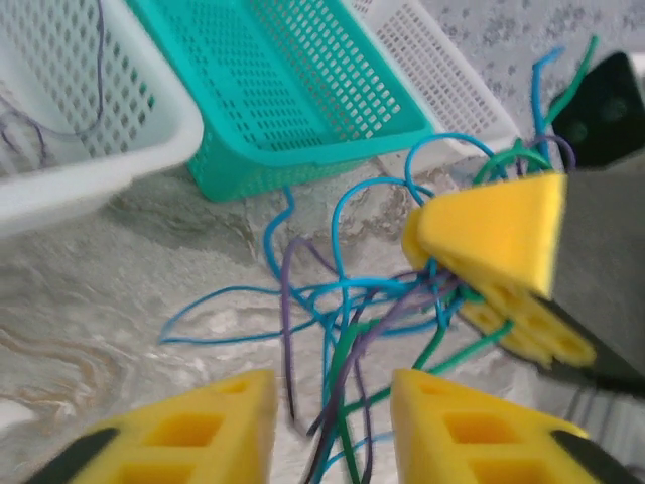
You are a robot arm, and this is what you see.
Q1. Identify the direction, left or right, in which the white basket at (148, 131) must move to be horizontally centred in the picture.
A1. right

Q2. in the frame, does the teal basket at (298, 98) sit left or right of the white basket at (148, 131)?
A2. right

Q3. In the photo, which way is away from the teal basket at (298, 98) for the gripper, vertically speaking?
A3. down

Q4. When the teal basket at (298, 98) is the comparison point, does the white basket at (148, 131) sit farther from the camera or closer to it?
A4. closer

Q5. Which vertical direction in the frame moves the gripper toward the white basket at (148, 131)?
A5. up

